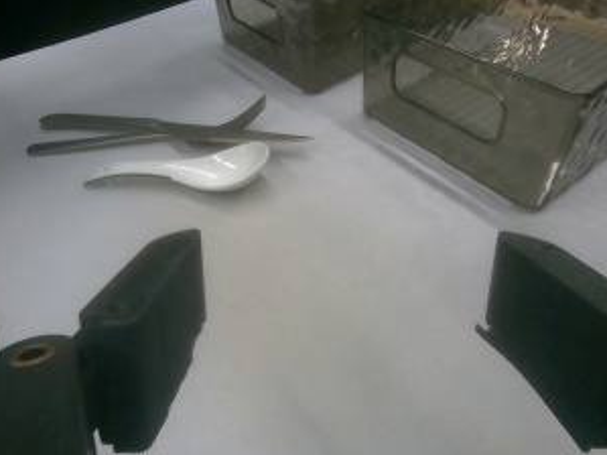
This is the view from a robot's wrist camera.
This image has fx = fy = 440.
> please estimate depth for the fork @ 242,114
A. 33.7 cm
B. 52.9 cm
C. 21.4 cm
A.
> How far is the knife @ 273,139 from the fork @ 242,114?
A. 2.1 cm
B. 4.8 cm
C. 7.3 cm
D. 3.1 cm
B.
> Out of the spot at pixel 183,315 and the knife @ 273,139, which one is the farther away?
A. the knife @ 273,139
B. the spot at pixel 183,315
A.
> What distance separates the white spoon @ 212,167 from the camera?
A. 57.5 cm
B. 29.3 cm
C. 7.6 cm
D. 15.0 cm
B.
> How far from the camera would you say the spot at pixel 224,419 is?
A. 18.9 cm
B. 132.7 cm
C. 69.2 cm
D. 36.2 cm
A.
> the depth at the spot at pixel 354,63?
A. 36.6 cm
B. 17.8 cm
A.
